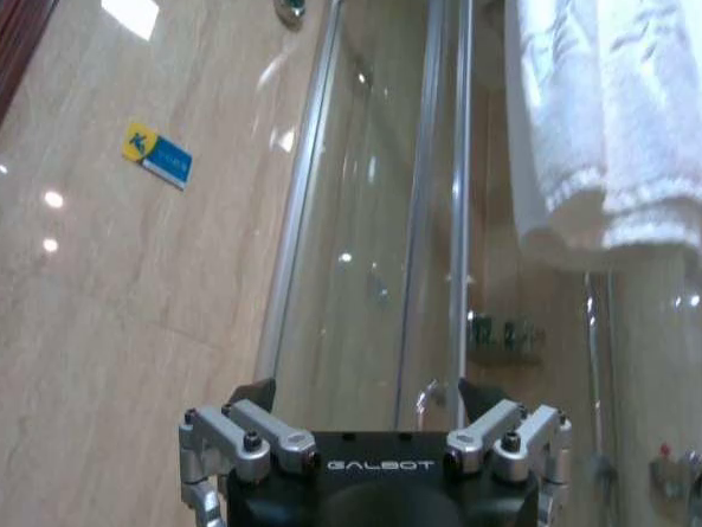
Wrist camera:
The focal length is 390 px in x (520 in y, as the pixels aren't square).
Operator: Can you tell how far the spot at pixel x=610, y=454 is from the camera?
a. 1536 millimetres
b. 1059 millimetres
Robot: b.
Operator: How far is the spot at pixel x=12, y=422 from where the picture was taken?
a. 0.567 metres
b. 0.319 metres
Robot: a.
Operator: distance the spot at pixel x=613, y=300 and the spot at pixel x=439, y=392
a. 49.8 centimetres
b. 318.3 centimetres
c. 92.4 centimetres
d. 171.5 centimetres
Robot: c.
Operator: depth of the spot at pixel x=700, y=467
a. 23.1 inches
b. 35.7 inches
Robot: b.
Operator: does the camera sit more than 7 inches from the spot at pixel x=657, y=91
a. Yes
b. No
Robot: a.
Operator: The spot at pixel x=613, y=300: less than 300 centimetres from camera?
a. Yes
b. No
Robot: a.
